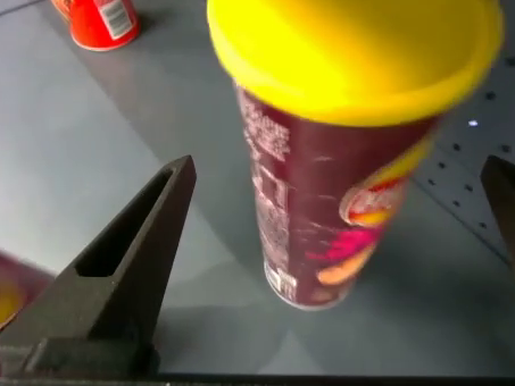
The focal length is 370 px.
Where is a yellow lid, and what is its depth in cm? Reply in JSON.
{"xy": [360, 51], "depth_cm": 7.9}
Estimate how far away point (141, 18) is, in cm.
39.6
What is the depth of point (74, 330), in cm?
6.5
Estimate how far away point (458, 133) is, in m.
0.248
